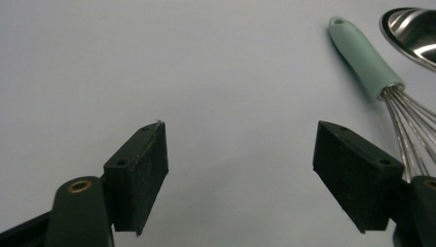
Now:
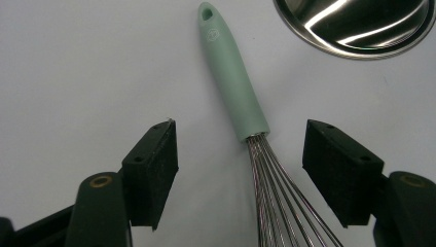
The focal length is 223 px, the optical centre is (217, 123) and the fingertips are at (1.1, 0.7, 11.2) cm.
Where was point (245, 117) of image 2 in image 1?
[379, 73]
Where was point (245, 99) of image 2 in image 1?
[377, 61]
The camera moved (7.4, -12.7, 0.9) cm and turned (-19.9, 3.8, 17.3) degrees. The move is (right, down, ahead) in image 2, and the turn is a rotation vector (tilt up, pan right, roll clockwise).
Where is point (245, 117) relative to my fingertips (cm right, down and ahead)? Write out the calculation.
Match in image 1: (379, 73)
Lens distortion: small
Corrected for the turn = (379, 73) rotated by (19.9, -3.8, -17.3) degrees = (349, -68)
Parallax in y = -68 - 117 = -185 px
Pixels from centre = -68 - 123 = -191 px
Depth = (focal length * move down - pixels from centre * move ahead) / parallax = (223 * (-12.7) - (-191) * 0.9) / (-185) = (-2832.1 - (-171.9)) / (-185) = -2660.2 / (-185) = 14.4 cm
Right of the camera = (x - centre x) * depth / focal length = (245 - 217) * 14.4 / 223 = 1.8 cm
Down from the camera = (y - centre y) * depth / focal length = (117 - 123) * 14.4 / 223 = -0.4 cm
From the fingertips = (right, down, depth) - fingertips = (1.8, -0.4, 14.4) - (1.1, 0.7, 11.2) = (0.7, -1.1, 3.2) cm
Between the fingers? no
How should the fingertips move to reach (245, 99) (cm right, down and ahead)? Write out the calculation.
Match in image 1: (377, 61)
Lens distortion: small
Corrected for the turn = (377, 61) rotated by (19.9, -3.8, -17.3) degrees = (345, -84)
Parallax in y = -84 - 99 = -183 px
Pixels from centre = -84 - 123 = -207 px
Depth = (focal length * move down - pixels from centre * move ahead) / parallax = (223 * (-12.7) - (-207) * 0.9) / (-183) = (-2832.1 - (-186.3)) / (-183) = -2645.8 / (-183) = 14.5 cm
Right of the camera = (x - centre x) * depth / focal length = (245 - 217) * 14.5 / 223 = 1.8 cm
Down from the camera = (y - centre y) * depth / focal length = (99 - 123) * 14.5 / 223 = -1.6 cm
From the fingertips = (right, down, depth) - fingertips = (1.8, -1.6, 14.5) - (1.1, 0.7, 11.2) = (0.7, -2.3, 3.3) cm
Between the fingers? no
